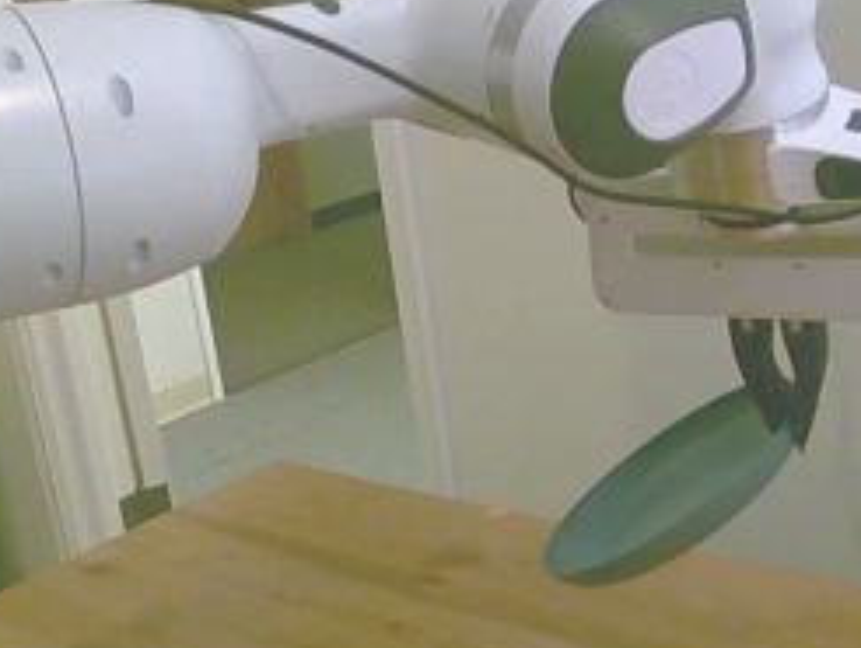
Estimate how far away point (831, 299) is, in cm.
71.7
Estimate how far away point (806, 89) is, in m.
0.659
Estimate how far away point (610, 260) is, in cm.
76.9
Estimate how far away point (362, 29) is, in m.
0.642
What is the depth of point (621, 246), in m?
0.761
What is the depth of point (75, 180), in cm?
45.2
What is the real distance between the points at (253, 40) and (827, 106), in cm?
28.1
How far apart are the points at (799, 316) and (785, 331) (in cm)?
1.3
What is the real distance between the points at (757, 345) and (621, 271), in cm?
8.6
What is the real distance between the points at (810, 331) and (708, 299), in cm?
5.7
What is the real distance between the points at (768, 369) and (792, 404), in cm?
2.6
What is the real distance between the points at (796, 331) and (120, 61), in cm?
41.9
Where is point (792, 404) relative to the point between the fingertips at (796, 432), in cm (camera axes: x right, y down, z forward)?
-0.8, -1.8, -2.4
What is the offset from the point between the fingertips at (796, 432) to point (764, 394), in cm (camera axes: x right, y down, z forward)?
-2.2, -2.4, -1.9
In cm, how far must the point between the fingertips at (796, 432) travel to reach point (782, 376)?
4.3
